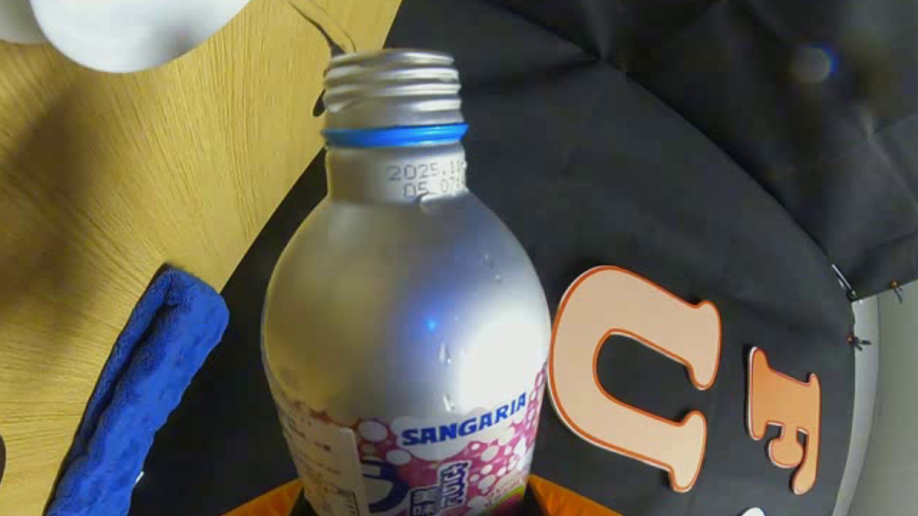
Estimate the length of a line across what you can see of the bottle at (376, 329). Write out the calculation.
Real size ≈ 5.5 cm
Edges: (263, 314), (547, 354)
Size in the image = sqrt((547 - 263)^2 + (354 - 314)^2) = 287 px
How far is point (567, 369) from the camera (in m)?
0.541
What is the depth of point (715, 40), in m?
0.574
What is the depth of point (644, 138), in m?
0.765
